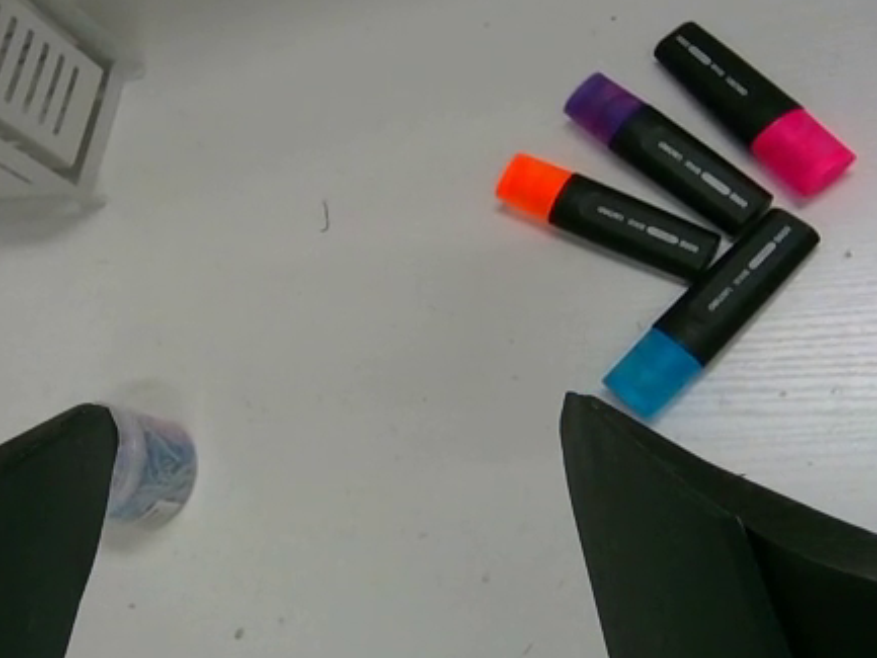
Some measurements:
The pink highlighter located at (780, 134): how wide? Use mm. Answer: roughly 26 mm
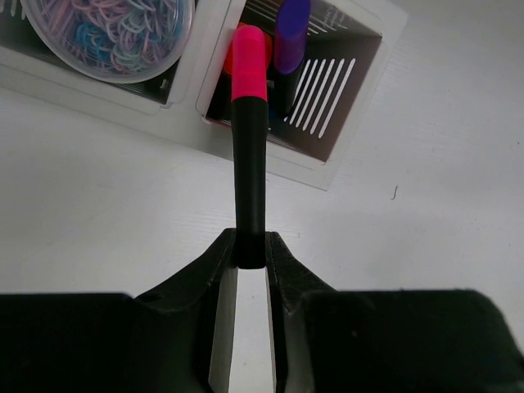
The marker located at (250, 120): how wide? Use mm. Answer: roughly 14 mm
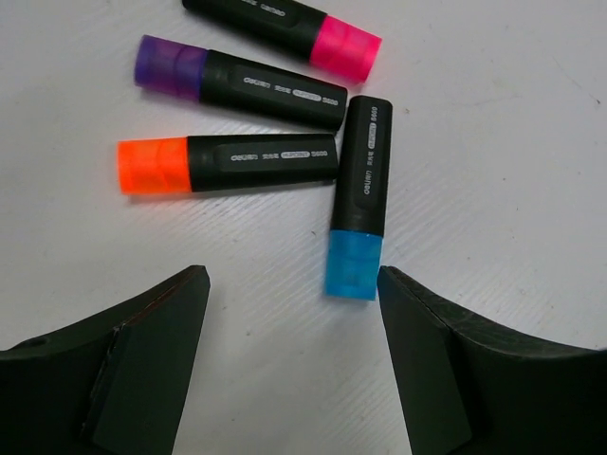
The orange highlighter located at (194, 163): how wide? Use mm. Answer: roughly 25 mm
